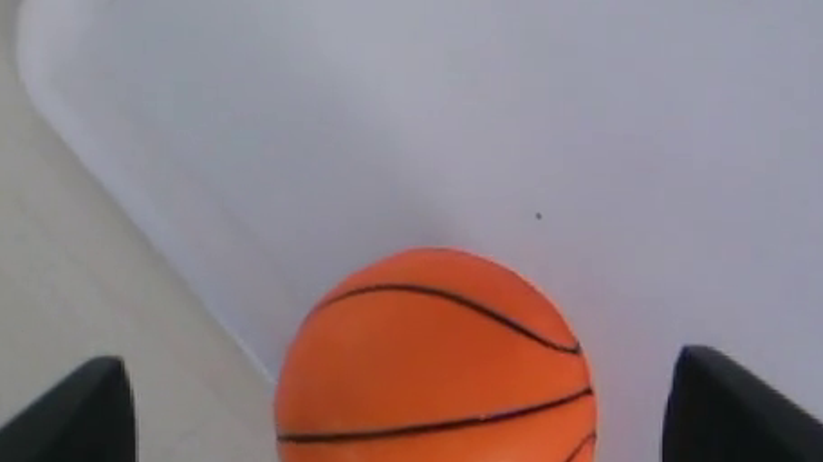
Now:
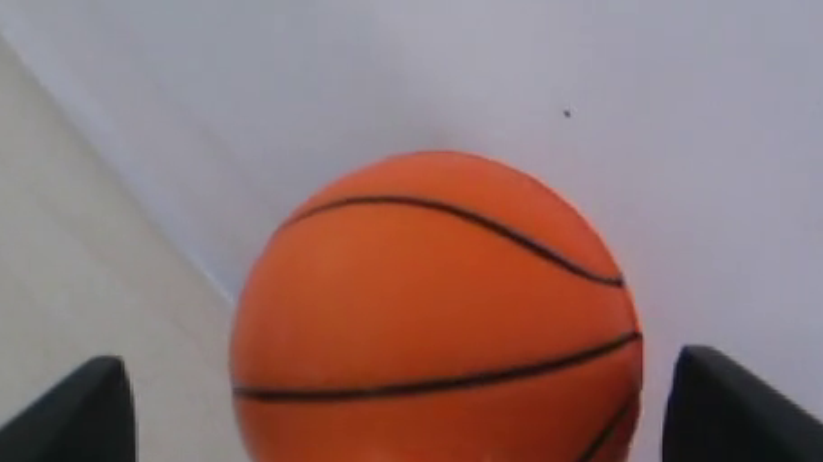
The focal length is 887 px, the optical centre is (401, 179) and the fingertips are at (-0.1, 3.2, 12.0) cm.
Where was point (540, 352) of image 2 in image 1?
[516, 403]
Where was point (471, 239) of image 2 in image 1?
[461, 316]
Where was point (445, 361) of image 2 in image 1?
[440, 404]
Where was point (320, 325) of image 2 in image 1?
[346, 380]
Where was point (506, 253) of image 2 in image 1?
[487, 327]
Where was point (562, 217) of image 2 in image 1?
[531, 299]
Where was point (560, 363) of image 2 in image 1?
[531, 411]
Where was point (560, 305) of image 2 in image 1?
[530, 367]
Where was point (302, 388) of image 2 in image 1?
[331, 433]
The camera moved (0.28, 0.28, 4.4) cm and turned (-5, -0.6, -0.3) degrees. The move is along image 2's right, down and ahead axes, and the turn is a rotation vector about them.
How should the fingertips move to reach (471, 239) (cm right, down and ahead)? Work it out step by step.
Match in image 1: (461, 316)
Lens distortion: small
Without the rotation = (461, 316) rotated by (5, 0.6, 0.3) degrees = (469, 238)
Parallax in x = 469 - 471 = -2 px, too small to triangulate
Depth by eye ~ 11.9 cm
Right of the camera = (x - centre x) * depth / focal length = (471 - 401) * 11.9 / 887 = 0.9 cm
Down from the camera = (y - centre y) * depth / focal length = (239 - 179) * 11.9 / 887 = 0.8 cm
Offset = (right, down, depth) - fingertips = (0.9, 0.8, 11.9) - (-0.1, 3.2, 12.0) = (1.0, -2.4, -0.1) cm
Between the fingers? no
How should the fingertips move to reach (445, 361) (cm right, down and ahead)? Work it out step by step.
Match in image 1: (440, 404)
Lens distortion: small
Without the rotation = (440, 404) rotated by (5, 0.6, 0.3) degrees = (448, 324)
Parallax in y = 324 - 361 = -37 px
Pixels from centre = 324 - 179 = 145 px
Depth = (focal length * move down - pixels from centre * move ahead) / parallax = (887 * 0.28 - 145 * 4.4) / (-37) = (248.36 - 638) / (-37) = -389.64 / (-37) = 10.5 cm
Right of the camera = (x - centre x) * depth / focal length = (445 - 401) * 10.5 / 887 = 0.5 cm
Down from the camera = (y - centre y) * depth / focal length = (361 - 179) * 10.5 / 887 = 2.2 cm
Offset = (right, down, depth) - fingertips = (0.5, 2.2, 10.5) - (-0.1, 3.2, 12.0) = (0.6, -1.0, -1.5) cm
Between the fingers? maybe
